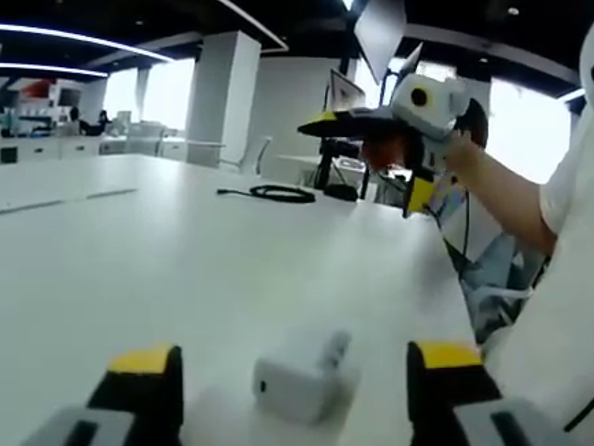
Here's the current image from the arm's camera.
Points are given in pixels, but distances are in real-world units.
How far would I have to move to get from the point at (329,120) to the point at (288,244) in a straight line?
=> Approx. 16 centimeters.
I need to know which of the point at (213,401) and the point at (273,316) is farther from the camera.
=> The point at (273,316).
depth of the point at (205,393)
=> Approx. 13 centimeters.
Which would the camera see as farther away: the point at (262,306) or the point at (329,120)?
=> The point at (329,120).
